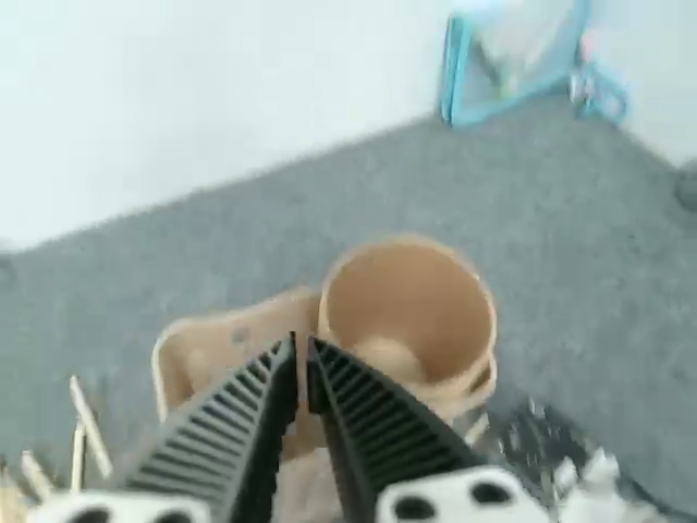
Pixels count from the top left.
How far is point (x=236, y=239) from me, looking through this camera? A rough figure will do.

0.45 meters

Find the distance between point (x=583, y=21) and the camera. A rough figure will do.

0.58 meters

How much distance lies between point (x=218, y=300) and point (x=652, y=390), point to point? A rough figure will do.

0.36 meters

Tell me the distance from the viewpoint to point (x=652, y=390). A rough figure will do.

0.39 meters

Camera-to-point (x=486, y=104) range? A rough figure will do.

0.58 meters

Estimate how far from the lens point (x=218, y=300) is. A rough figure will do.

0.41 meters

dist point (x=486, y=104) to point (x=467, y=69)? A rough figure will do.

0.06 meters

the camera and point (x=467, y=69) less than 0.3 meters apart?

Nope

